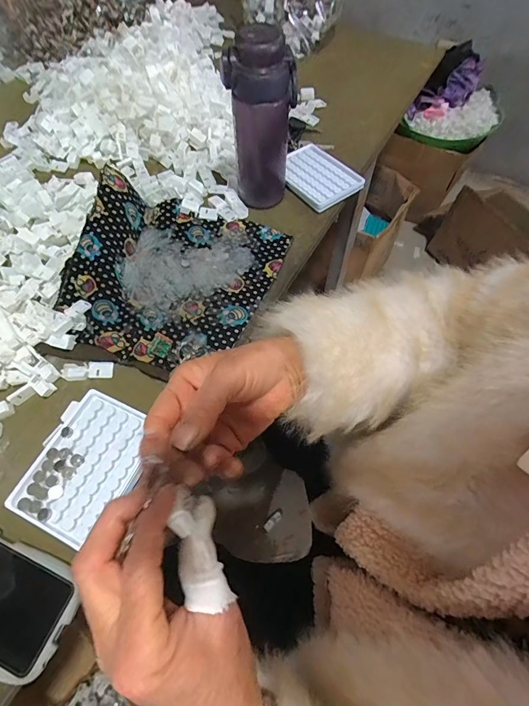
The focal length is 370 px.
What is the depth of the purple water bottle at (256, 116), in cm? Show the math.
Edges: (256, 22), (266, 208)
Real size ≈ 24.8 cm
Size in pixels = √((266 − 256)² + (208 − 22)²) = 186 px
Distance = focal length × real size ÷ size in pixels = 370 × 24.8 ÷ 186 = 49.3 cm
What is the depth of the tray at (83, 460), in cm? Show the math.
Edges: (126, 404), (43, 531)
Real size ≈ 15.0 cm
Size in pixels = √((126 − 43)² + (531 − 404)²) = 152 px
Distance = focal length × real size ÷ size in pixels = 370 × 15.0 ÷ 152 = 36.5 cm
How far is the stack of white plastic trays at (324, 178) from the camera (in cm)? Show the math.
Edges: (287, 154), (349, 197)
Real size ≈ 12.1 cm
Size in pixels = √((349 − 287)² + (197 − 154)²) = 75 px
Distance = focal length × real size ÷ size in pixels = 370 × 12.1 ÷ 75 = 59.7 cm
